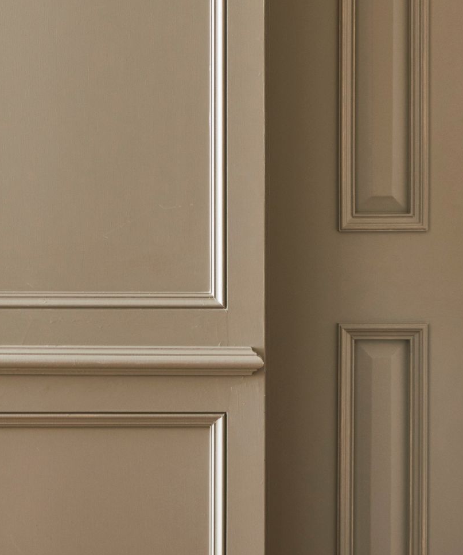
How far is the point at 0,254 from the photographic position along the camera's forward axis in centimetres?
219

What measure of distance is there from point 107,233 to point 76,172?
13 centimetres

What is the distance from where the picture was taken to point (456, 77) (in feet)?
7.72

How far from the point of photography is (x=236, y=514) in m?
2.24

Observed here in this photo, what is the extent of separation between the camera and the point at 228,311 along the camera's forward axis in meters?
2.22

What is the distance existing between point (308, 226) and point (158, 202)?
1.10 feet

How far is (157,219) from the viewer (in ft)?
7.27

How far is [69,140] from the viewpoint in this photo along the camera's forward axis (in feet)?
7.19

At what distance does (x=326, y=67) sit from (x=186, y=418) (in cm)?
76

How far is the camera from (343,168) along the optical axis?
2349 millimetres

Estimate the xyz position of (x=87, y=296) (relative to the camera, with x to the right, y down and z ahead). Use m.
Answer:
(-0.28, 0.04, 2.20)

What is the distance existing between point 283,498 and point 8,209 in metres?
0.81

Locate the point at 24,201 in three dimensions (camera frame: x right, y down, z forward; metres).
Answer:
(-0.40, -0.15, 2.19)

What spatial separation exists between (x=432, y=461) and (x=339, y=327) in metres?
0.34

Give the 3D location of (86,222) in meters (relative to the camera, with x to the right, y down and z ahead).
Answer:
(-0.28, -0.11, 2.20)

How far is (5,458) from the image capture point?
7.27ft

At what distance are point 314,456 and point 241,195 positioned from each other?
22.7 inches

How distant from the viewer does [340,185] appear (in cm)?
235
